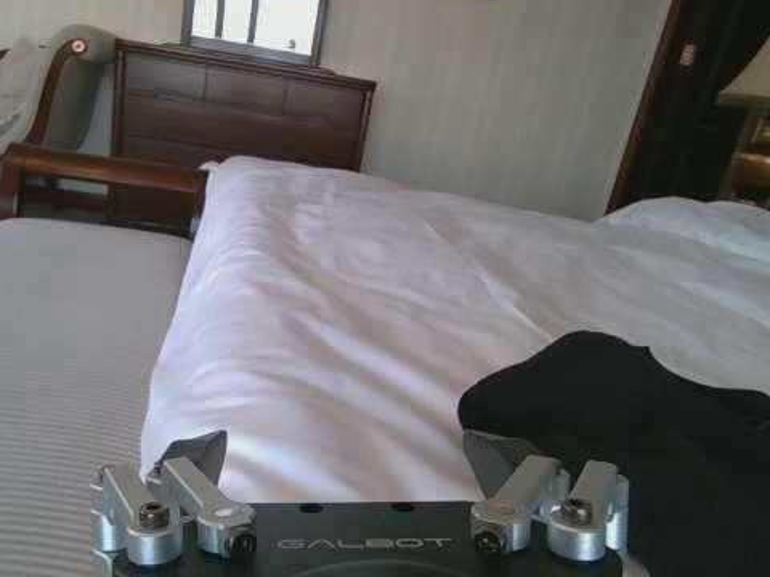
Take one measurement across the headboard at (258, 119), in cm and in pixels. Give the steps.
Physical size ≈ 112.6 cm
Edge pixels: (116, 95), (365, 137)
Size in pixels = √((365 - 116)² + (137 - 95)²) = 253 px
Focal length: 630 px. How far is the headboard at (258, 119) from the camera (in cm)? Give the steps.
Distance from the camera = focal length · physical size / size in pixels = 630 · 112.6 / 253 = 280.4 cm
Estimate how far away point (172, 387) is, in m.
0.551
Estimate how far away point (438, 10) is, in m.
3.230
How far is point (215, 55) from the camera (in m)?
2.796
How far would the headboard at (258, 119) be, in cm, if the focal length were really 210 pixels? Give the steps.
Distance from the camera = focal length · physical size / size in pixels = 210 · 112.6 / 253 = 93.5 cm
